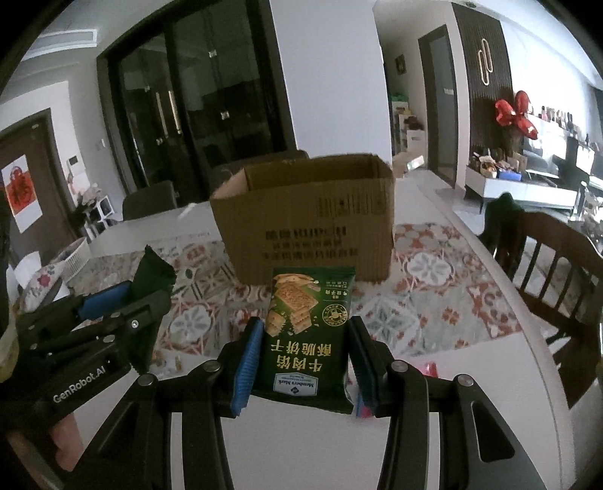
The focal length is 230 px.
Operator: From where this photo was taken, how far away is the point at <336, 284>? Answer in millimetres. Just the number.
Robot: 130
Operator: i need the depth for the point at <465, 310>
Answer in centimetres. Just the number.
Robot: 24.6
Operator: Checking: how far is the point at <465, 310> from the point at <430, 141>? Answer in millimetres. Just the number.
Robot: 3461
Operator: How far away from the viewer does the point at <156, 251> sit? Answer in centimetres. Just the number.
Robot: 51.9
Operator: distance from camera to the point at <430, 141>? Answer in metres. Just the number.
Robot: 2.724
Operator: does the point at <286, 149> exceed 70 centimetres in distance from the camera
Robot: Yes.
